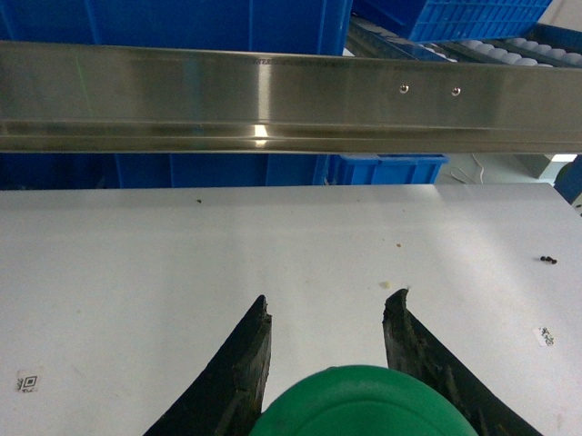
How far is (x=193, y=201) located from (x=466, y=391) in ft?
1.357

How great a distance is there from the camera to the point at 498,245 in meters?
0.440

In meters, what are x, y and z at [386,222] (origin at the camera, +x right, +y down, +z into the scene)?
(0.111, -0.002, 0.449)

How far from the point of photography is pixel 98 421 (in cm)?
26.8

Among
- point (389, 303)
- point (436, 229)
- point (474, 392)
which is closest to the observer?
point (474, 392)

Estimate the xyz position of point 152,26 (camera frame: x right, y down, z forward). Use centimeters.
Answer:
(-12.7, -17.4, 32.0)

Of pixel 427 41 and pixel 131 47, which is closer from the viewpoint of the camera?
pixel 131 47

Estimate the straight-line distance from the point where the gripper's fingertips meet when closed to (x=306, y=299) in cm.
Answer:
26.5

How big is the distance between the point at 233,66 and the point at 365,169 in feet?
2.373

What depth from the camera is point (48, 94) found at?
1.022 ft

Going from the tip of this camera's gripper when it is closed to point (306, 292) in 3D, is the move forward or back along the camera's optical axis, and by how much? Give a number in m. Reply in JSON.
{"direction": "forward", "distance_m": 0.266}

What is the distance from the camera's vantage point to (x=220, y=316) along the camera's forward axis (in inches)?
13.34

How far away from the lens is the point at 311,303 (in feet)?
1.171

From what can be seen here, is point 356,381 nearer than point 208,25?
Yes

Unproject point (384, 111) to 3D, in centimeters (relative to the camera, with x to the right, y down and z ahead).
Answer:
(8.9, -11.5, 37.0)

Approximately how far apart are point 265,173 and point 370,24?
1.146 feet

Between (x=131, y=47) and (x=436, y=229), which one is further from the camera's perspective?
(x=436, y=229)

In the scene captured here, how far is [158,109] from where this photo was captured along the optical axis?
1.094 feet

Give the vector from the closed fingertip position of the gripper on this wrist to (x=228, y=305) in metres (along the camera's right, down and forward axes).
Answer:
(-0.074, 0.056, 0.247)

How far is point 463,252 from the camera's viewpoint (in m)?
0.426

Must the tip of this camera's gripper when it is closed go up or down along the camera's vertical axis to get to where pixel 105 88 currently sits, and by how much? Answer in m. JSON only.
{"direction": "up", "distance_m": 0.140}

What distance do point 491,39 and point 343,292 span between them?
718 millimetres

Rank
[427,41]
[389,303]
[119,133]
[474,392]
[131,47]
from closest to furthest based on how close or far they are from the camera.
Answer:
[474,392] → [389,303] → [131,47] → [119,133] → [427,41]

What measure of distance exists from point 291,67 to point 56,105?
0.209 m

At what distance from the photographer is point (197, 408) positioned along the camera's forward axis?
63 millimetres

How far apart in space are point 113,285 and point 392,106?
32.8cm

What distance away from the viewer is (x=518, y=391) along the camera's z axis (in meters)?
0.314
